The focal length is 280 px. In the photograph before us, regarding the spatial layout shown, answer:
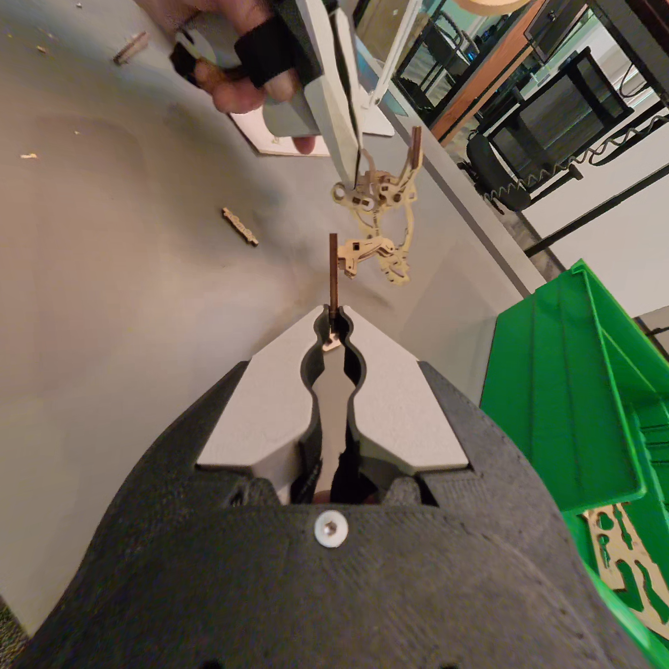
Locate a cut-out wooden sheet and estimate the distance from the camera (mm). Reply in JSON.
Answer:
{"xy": [622, 568], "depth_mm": 223}

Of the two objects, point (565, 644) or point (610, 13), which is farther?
point (610, 13)

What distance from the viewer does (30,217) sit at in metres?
0.131

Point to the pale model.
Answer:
[394,213]

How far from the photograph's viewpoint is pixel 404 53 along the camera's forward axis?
340.1 centimetres

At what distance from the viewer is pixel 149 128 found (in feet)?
0.627

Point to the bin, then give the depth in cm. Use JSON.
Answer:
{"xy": [564, 398], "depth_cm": 18.8}

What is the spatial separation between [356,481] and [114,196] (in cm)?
21.1

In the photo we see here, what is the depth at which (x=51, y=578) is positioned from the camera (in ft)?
0.297

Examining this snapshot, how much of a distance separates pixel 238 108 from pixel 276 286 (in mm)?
127

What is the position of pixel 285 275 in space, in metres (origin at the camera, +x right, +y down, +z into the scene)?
(-0.035, -0.043, 0.202)

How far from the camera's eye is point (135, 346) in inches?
5.19

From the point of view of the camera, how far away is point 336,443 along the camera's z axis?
0.545ft

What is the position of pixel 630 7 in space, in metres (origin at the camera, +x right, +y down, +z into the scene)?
(1.104, -1.219, 1.046)

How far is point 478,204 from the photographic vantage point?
0.564 m

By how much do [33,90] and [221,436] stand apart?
23.3 cm

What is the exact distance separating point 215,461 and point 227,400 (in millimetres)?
19

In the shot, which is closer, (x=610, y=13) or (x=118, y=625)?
(x=118, y=625)

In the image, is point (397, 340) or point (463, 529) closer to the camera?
point (463, 529)

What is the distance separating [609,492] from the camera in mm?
129
